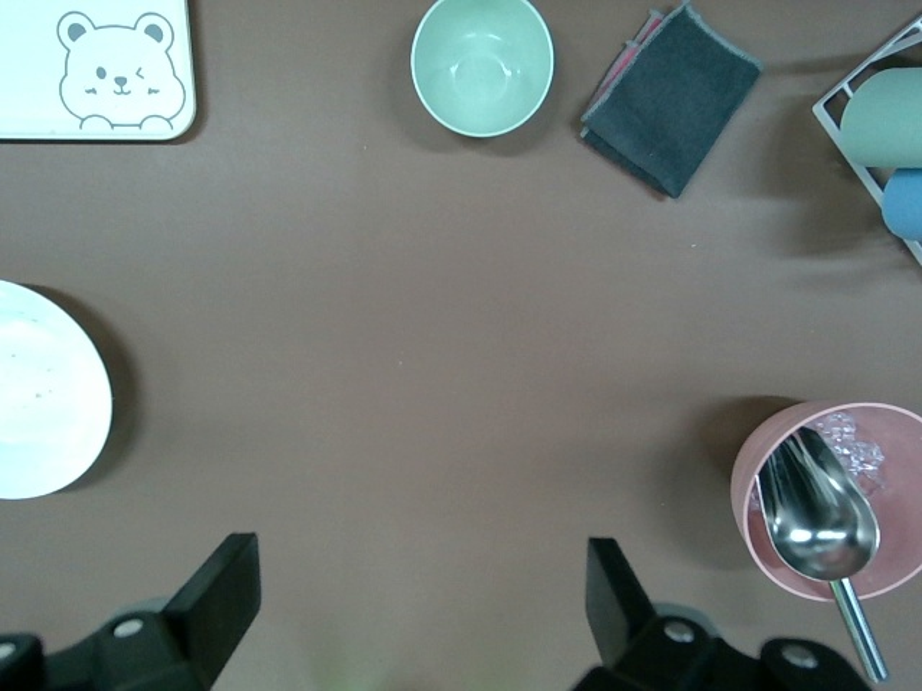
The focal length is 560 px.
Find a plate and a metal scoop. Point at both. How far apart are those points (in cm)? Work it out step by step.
Plate: at (43, 393), depth ≈ 56.8 cm
Metal scoop: at (821, 520), depth ≈ 52.7 cm
Offset in the image plane ≈ 78.3 cm
Depth offset = 56.8 - 52.7 = 4.1 cm
Total distance = √(offset in the image plane² + depth offset²) = √(78.3² + 4.1²) = 78.4 cm
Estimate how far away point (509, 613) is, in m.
0.628
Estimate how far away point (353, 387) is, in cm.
57.8
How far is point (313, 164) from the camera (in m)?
0.534
